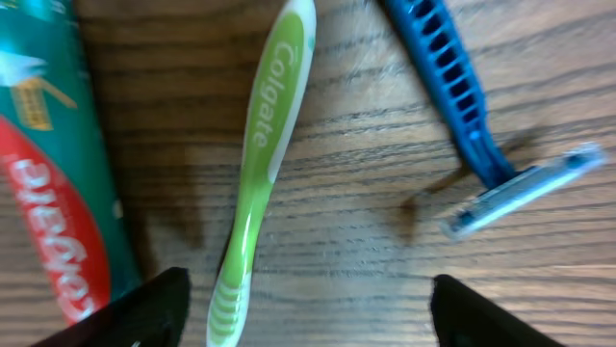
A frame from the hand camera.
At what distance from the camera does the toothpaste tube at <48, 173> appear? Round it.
8 centimetres

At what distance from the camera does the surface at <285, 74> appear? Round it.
8 centimetres

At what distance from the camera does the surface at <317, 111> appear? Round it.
9 centimetres

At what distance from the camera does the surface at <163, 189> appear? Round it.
10 centimetres

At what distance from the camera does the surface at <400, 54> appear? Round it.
9 centimetres

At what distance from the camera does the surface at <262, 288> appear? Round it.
12 centimetres

